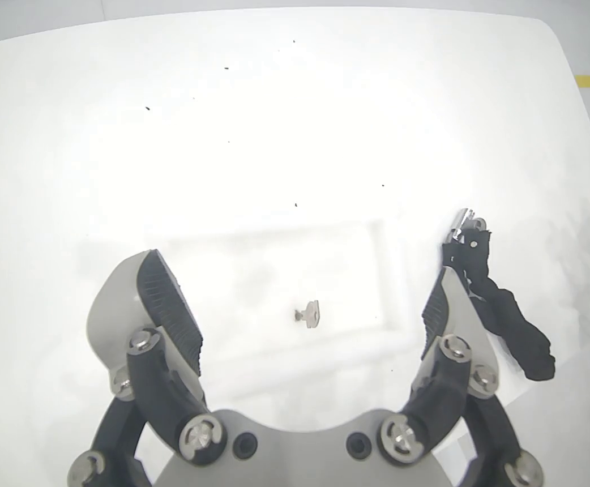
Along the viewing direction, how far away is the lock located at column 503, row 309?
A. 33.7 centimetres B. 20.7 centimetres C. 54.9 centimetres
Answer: A
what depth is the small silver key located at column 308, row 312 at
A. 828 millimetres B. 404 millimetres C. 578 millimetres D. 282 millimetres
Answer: D
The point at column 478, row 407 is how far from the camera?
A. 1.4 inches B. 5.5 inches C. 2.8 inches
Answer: C
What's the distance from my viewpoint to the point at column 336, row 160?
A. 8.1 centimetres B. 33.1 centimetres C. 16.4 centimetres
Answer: B
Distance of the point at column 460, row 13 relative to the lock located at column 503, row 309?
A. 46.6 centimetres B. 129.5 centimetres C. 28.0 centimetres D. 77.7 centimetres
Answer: A
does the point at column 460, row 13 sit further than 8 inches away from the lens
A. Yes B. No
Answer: A
